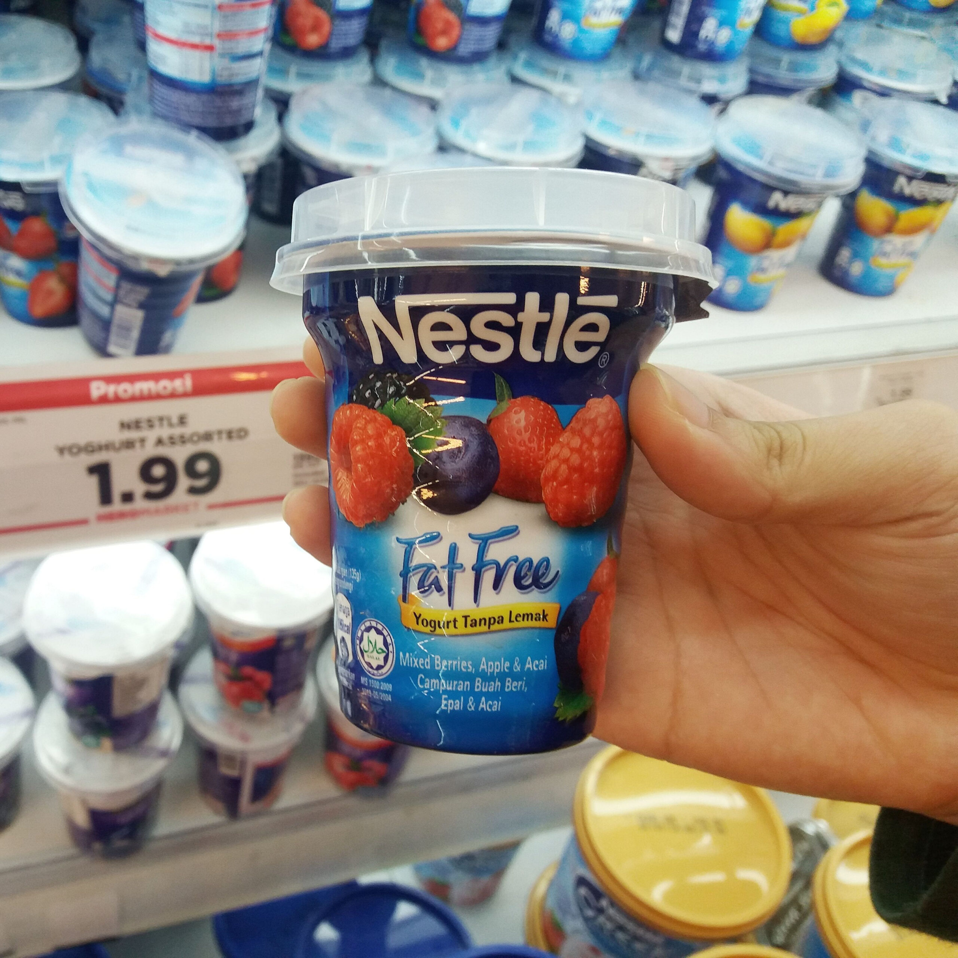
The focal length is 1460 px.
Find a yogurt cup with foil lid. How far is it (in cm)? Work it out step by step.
Location: (148, 230)
Opposite edges: (121, 354), (170, 127)
Size in pixels = √((170 − 121)² + (354 − 127)²) = 232 px
Physical size ≈ 9.2 cm
Distance = focal length × physical size / size in pixels = 1460 × 9.2 / 232 = 57.9 cm
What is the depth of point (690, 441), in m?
0.515
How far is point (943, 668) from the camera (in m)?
0.608
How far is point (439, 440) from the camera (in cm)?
47.7
